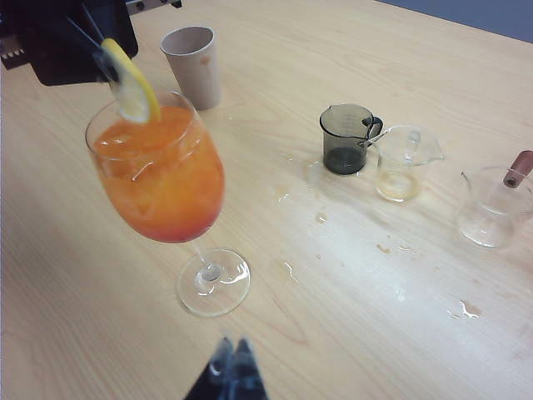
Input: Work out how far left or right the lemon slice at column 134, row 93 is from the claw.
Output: My estimate is 7.7cm to the left.
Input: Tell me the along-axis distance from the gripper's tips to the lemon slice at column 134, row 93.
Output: Close to 16.5cm.
